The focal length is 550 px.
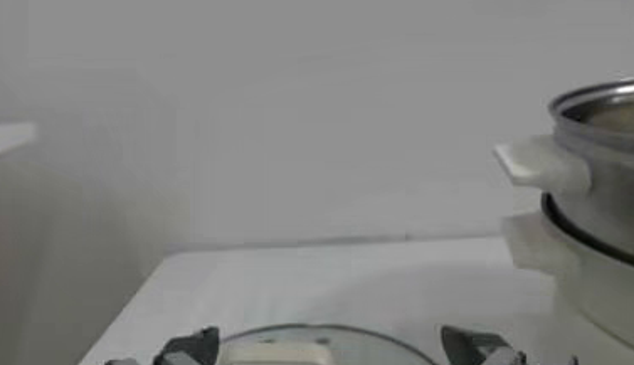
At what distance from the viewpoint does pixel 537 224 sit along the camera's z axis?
405 millimetres

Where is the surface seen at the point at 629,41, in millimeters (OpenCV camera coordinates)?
(365, -164, 658)

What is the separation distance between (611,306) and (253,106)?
0.50m

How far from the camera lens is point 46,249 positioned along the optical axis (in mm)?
807

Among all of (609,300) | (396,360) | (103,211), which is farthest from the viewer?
(103,211)

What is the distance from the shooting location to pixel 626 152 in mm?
304

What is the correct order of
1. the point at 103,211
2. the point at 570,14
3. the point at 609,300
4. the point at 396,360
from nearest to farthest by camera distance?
the point at 609,300, the point at 396,360, the point at 570,14, the point at 103,211

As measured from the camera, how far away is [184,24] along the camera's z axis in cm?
70.2

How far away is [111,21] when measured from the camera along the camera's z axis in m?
0.71

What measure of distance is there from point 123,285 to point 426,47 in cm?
54.2

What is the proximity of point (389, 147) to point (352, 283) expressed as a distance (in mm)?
188

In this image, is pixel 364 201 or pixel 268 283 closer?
pixel 268 283

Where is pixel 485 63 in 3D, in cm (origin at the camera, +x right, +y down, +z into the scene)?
(20.3, -14.4, 68.0)

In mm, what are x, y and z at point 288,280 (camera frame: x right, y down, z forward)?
(-35, 117, 659)

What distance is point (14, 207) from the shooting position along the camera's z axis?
794 mm

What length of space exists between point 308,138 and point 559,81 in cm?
31.4

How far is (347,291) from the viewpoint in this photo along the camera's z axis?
0.62 meters

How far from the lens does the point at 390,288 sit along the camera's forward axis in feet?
2.03

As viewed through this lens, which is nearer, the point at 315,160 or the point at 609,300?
the point at 609,300

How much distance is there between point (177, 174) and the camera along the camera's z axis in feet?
2.48

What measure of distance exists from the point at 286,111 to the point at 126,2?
0.24 meters

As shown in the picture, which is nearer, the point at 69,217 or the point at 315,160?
the point at 315,160

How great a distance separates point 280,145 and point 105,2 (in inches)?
11.26
